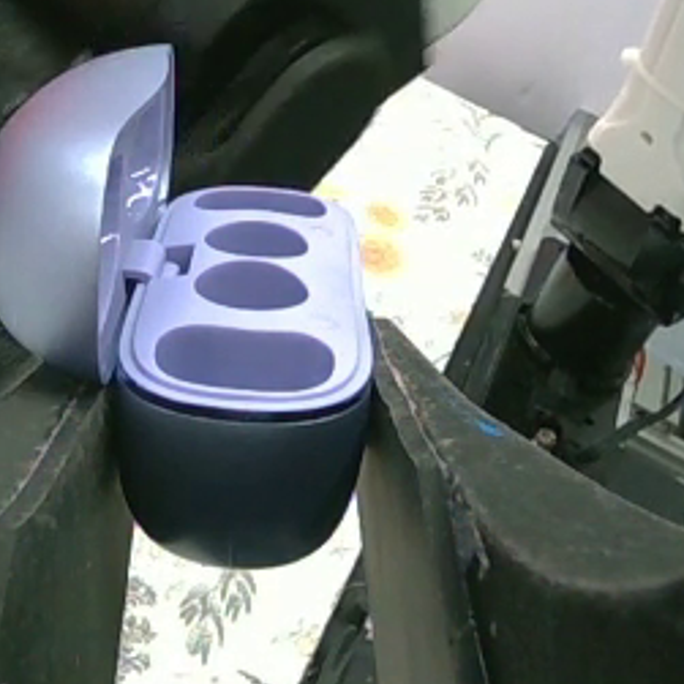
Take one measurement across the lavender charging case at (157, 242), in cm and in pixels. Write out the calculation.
Actual size ≈ 5.5 cm
Endpoints: (49, 83), (341, 513)
Apparent size = √((341 − 49)² + (513 − 83)²) = 520 px
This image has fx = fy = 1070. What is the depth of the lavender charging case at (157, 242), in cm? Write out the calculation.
Distance from the camera = focal length × actual size / apparent size = 1070 × 5.5 / 520 = 11.3 cm
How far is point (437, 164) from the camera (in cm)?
72.0
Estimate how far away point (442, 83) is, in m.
0.86
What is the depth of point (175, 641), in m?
0.40
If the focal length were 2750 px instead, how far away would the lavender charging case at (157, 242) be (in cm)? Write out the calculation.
Distance from the camera = focal length × actual size / apparent size = 2750 × 5.5 / 520 = 29.1 cm
